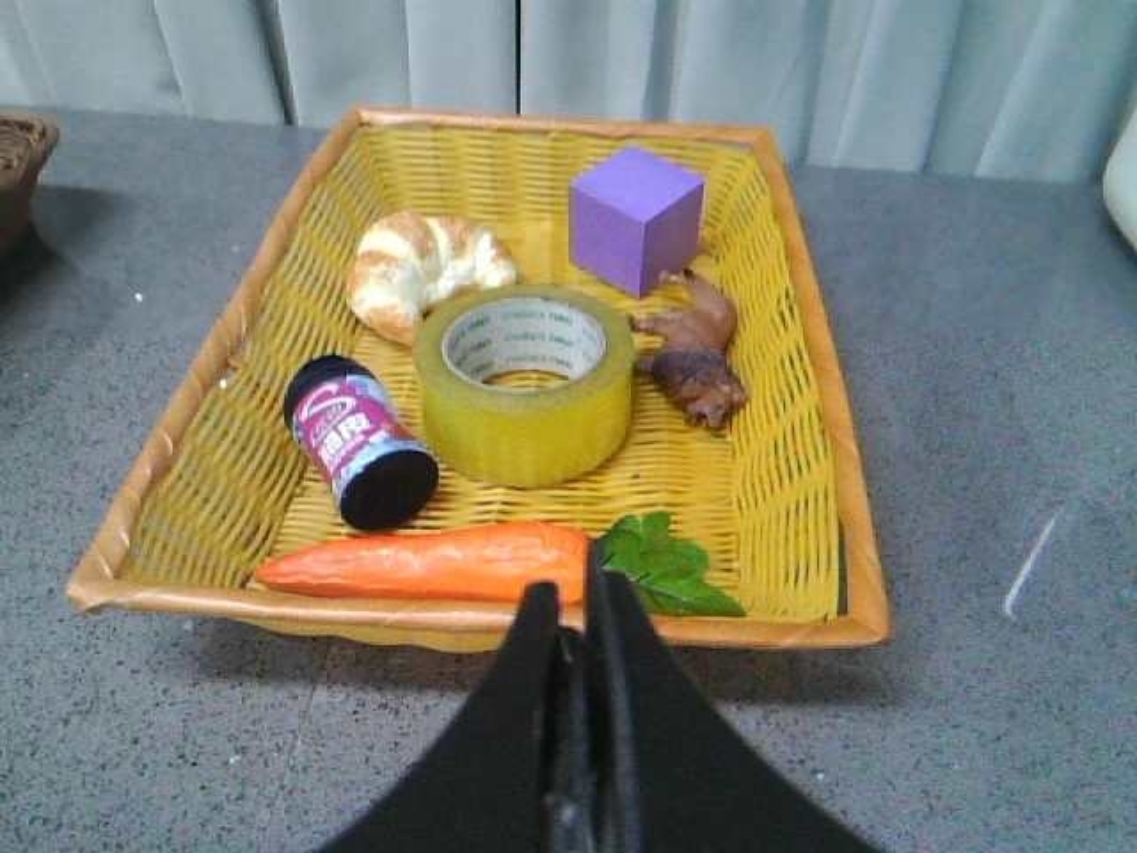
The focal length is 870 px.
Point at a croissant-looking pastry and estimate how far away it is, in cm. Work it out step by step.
Location: (416, 258)
Endpoints: (350, 307), (486, 227)
Span in the image = √((486 - 350)² + (307 - 227)²) = 158 px
Actual span ≈ 9.4 cm
Distance = focal length · actual span / span in the image = 870 · 9.4 / 158 = 51.8 cm
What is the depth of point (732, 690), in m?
0.36
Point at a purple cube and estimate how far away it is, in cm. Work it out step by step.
Location: (636, 203)
Endpoints: (571, 193), (696, 248)
Span in the image = √((696 - 571)² + (248 - 193)²) = 137 px
Actual span ≈ 8.7 cm
Distance = focal length · actual span / span in the image = 870 · 8.7 / 137 = 55.2 cm
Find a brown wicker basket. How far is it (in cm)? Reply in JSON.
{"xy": [219, 496], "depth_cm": 37.7}
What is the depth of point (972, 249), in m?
0.63
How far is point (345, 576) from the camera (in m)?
0.35
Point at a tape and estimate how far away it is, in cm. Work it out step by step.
Location: (503, 434)
Endpoints: (420, 385), (631, 385)
Span in the image = 631 - 420 = 211 px
Actual span ≈ 10.1 cm
Distance = focal length · actual span / span in the image = 870 · 10.1 / 211 = 41.6 cm
